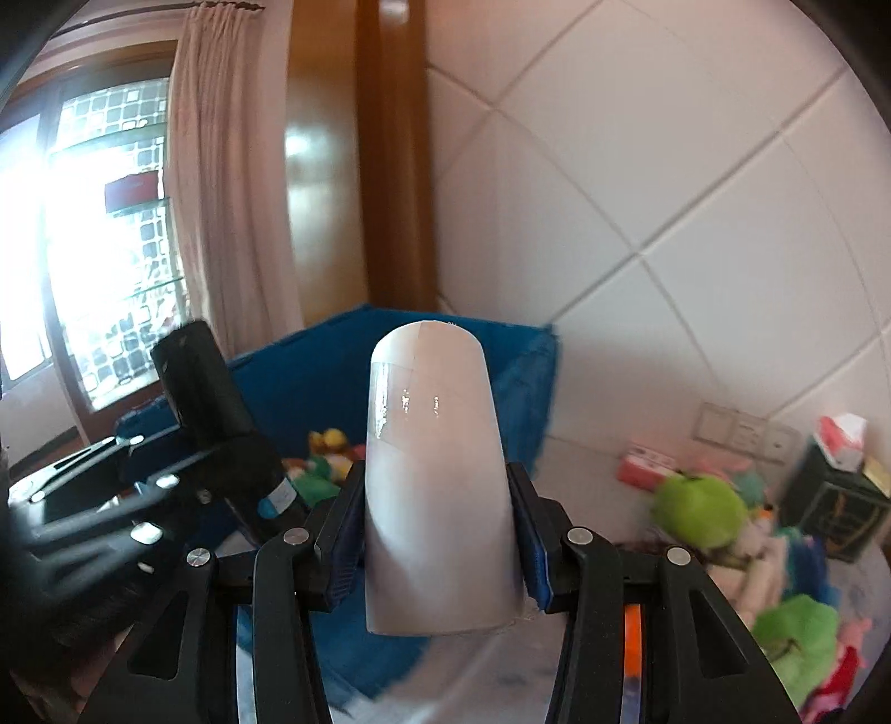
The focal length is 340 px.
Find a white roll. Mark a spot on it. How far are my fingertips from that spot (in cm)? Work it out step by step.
Where the fingertips would meet: pixel (442, 473), depth ≈ 12.9 cm
White roll: pixel (440, 539), depth ≈ 8.0 cm
Ahead = object depth − fingertip depth = 8.0 − 12.9 = -4.9 cm
Right of the fingertips ≈ -0.1 cm
Down from the fingertips ≈ 0.4 cm
Straight-line distance = √(ahead² + right² + down²) = √((-4.9)² + (-0.1)² + 0.4²) = 4.9 cm
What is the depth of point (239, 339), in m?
1.254
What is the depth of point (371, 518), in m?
0.091
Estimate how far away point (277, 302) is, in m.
1.274
